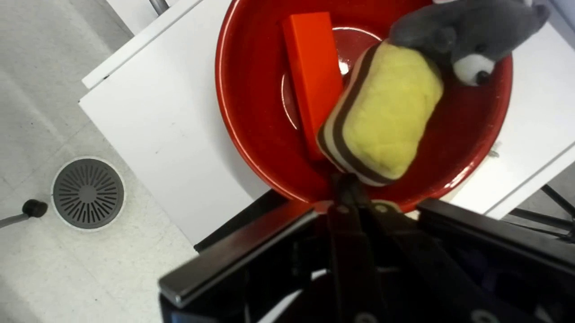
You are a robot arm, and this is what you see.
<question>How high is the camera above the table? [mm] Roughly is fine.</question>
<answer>236 mm</answer>
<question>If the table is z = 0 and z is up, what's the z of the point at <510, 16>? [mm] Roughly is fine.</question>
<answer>79 mm</answer>
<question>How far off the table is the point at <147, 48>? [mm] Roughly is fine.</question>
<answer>0 mm</answer>
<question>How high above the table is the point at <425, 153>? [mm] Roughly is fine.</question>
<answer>33 mm</answer>
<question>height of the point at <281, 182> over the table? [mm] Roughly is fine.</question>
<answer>54 mm</answer>
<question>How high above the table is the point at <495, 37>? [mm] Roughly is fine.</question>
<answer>75 mm</answer>
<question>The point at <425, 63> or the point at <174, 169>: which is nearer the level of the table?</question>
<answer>The point at <174, 169></answer>
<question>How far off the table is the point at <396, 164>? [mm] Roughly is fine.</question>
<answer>65 mm</answer>
